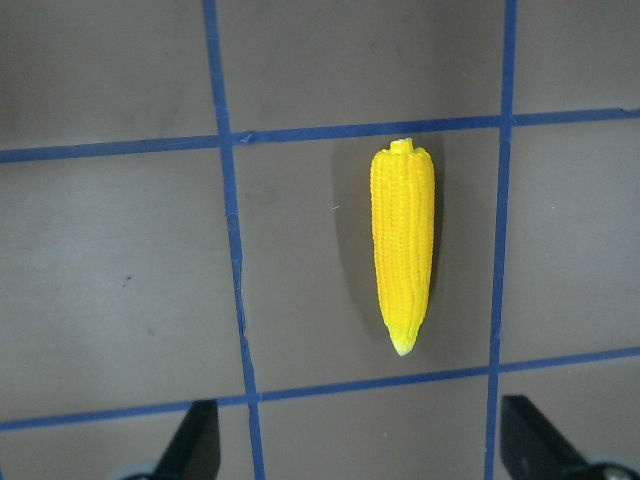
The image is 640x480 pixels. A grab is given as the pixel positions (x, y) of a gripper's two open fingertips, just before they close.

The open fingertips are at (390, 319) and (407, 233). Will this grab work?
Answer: No

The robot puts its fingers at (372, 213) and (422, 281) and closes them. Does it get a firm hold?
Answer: No

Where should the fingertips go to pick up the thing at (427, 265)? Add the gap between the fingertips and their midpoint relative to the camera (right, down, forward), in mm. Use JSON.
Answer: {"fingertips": [[359, 254], [437, 247]], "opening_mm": 68, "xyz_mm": [66, 8, 397]}

